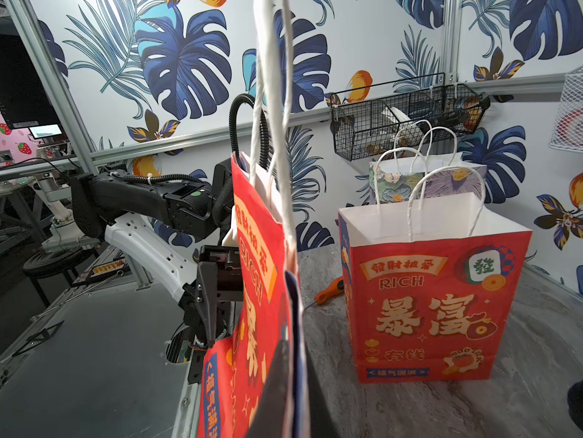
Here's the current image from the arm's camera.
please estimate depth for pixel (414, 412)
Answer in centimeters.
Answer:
38.3
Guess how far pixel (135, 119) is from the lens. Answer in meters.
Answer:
0.637
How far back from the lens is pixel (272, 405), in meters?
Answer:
0.064
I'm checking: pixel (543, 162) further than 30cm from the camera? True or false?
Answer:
true
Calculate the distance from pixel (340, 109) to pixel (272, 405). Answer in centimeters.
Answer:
72.9
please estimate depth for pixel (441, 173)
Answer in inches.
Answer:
19.7
